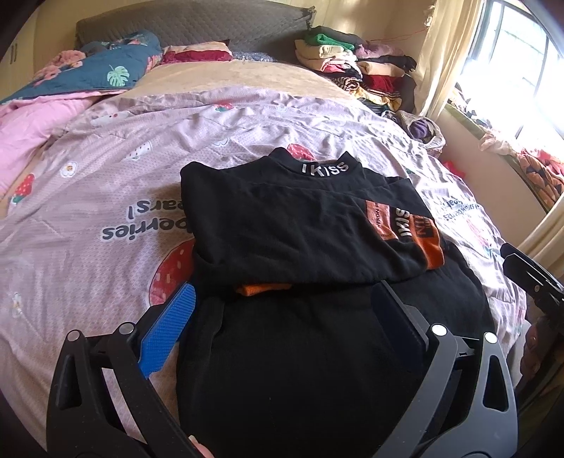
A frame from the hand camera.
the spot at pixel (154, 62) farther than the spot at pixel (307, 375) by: 61.3 cm
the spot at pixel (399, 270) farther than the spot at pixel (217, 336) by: 6.7 cm
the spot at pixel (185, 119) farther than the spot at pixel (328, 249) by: 16.0 cm
